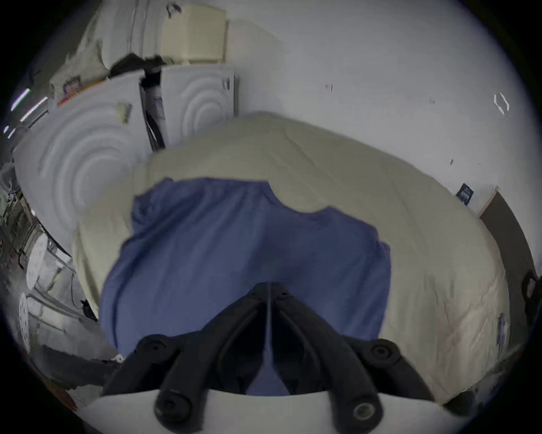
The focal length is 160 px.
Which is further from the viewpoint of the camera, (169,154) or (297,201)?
(169,154)

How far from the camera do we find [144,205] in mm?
263

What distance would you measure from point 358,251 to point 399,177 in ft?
1.650

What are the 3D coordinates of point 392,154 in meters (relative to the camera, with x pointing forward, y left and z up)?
(0.769, -0.761, 0.394)

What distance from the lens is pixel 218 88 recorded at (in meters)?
0.683

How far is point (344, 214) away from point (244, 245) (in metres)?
0.203

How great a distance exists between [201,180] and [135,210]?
15.9 cm

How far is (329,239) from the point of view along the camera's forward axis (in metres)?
0.253

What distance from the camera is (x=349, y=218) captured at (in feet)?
0.958

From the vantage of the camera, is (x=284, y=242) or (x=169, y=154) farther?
(x=169, y=154)

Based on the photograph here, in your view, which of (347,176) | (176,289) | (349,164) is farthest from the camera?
(349,164)

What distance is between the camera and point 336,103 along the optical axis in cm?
74.6

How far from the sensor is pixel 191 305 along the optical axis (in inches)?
6.64

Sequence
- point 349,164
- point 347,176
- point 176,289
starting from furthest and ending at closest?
1. point 349,164
2. point 347,176
3. point 176,289

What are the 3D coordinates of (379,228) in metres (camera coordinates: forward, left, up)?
(0.282, -0.223, -0.023)

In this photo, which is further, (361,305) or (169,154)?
(169,154)

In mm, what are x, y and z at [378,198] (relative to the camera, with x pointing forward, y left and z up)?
(358, -279, 51)

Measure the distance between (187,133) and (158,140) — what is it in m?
0.150

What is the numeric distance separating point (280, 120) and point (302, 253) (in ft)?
2.690

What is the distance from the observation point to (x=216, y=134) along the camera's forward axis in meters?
0.548

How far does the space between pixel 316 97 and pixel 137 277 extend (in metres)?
1.119

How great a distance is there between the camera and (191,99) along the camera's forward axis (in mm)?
564

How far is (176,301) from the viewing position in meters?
0.168
